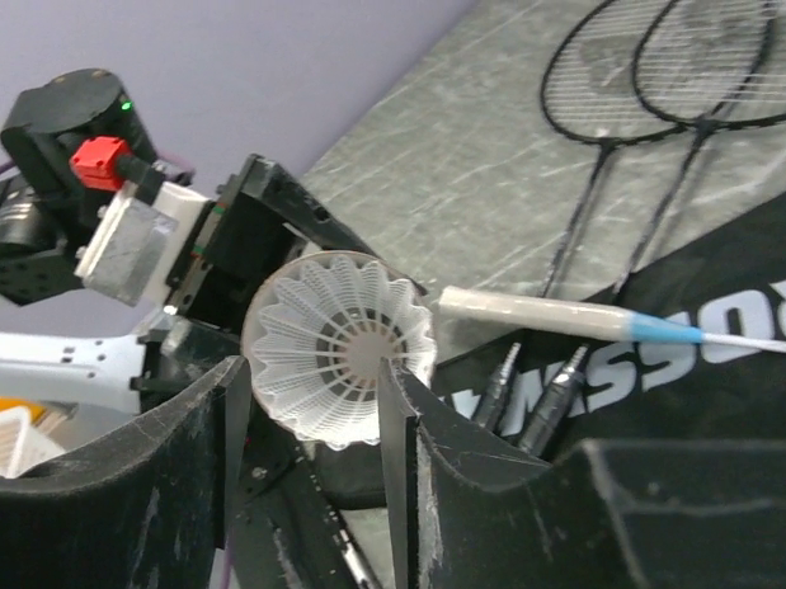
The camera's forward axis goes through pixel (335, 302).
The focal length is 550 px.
Give the coordinates of the shuttlecock relative to where the fingertips meet when the gripper is closed, in centimetres, camera axes x right, y up, z backward.
(0.7, 1.4, -4.7)

